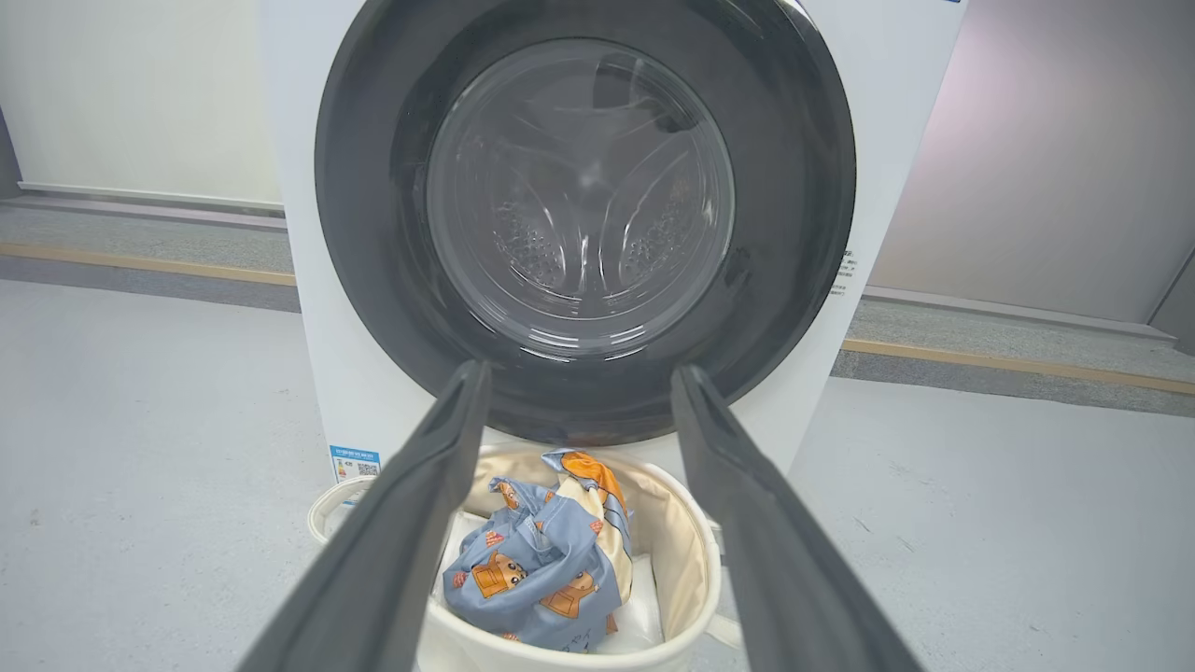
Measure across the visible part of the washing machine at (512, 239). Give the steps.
Actual size ~ 60.4 cm
Edge pixels: (290, 239), (881, 239)
Size in pixels = 881 - 290 = 591 px
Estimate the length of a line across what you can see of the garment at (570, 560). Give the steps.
Actual size ~ 16.4 cm
Edge pixels: (490, 519), (630, 591)
Size in pixels = sqrt((630 - 490)**2 + (591 - 519)**2) = 157 px
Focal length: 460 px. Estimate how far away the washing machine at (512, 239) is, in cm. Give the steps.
Depth = focal length * actual size / size in pixels = 460 * 60.4 / 591 = 47.0 cm
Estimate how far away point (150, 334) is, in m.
1.12
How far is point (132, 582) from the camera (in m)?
0.57
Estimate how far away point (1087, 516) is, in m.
0.85
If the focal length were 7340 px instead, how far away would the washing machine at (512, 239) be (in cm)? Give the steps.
Depth = focal length * actual size / size in pixels = 7340 * 60.4 / 591 = 750.1 cm
